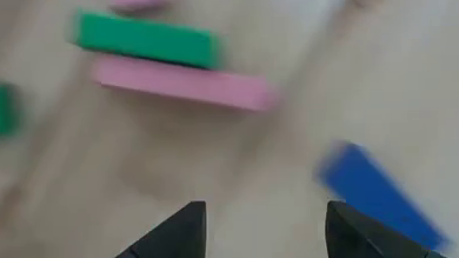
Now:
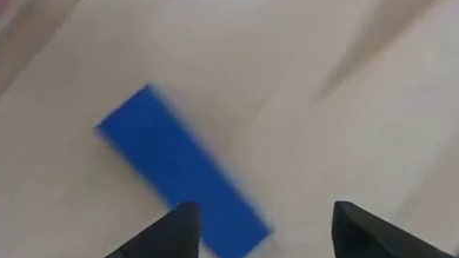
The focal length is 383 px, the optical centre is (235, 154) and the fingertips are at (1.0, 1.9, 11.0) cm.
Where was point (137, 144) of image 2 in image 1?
[348, 185]
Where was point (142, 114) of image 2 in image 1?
[351, 164]
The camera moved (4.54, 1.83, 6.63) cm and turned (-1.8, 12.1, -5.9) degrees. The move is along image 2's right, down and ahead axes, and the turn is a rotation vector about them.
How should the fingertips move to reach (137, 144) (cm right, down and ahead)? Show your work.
In image 1: (348, 185)
Lens distortion: small
With the camera's turn undone = (348, 185) rotated by (1.8, -12.1, 5.9) degrees = (261, 179)
Shift in x = 261 − 137 = 124 px
Pixels from centre = 261 − 235 = 26 px
Depth = (focal length × move right − pixels from centre × move ahead) ÷ shift = (383 × 4.54 − 26 × 6.63) ÷ 124 = (1738.82 − 172.38) ÷ 124 = 1566.44 ÷ 124 = 12.6 cm
Right of the camera = (x − centre x) × depth ÷ focal length = (137 − 235) × 12.6 ÷ 383 = -3.2 cm
Down from the camera = (y − centre y) × depth ÷ focal length = (144 − 154) × 12.6 ÷ 383 = -0.3 cm
Offset = (right, down, depth) − fingertips = (-3.2, -0.3, 12.6) − (1.0, 1.9, 11.0) = (-4.2, -2.2, 1.6) cm
Between the fingers? no
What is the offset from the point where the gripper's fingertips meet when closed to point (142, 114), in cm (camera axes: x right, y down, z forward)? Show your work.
In image 1: (351, 164)
Lens distortion: small
With the camera's turn undone = (351, 164) rotated by (1.8, -12.1, 5.9) degrees = (266, 159)
Shift in x = 266 − 142 = 124 px
Pixels from centre = 266 − 235 = 31 px
Depth = (focal length × move right − pixels from centre × move ahead) ÷ shift = (383 × 4.54 − 31 × 6.63) ÷ 124 = (1738.82 − 205.53) ÷ 124 = 1533.29 ÷ 124 = 12.4 cm
Right of the camera = (x − centre x) × depth ÷ focal length = (142 − 235) × 12.4 ÷ 383 = -3.0 cm
Down from the camera = (y − centre y) × depth ÷ focal length = (114 − 154) × 12.4 ÷ 383 = -1.3 cm
Offset = (right, down, depth) − fingertips = (-3.0, -1.3, 12.4) − (1.0, 1.9, 11.0) = (-4.0, -3.2, 1.4) cm
Between the fingers? no
